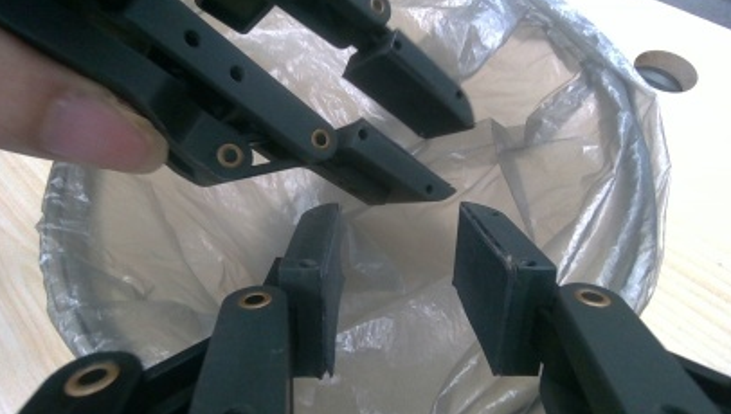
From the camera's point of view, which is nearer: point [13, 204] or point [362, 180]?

Point [362, 180] is the nearer one.

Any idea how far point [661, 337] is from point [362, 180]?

Approximately 9.0 inches.

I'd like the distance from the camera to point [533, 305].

The depth is 2.7 inches.

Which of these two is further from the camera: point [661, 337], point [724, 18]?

That's point [724, 18].

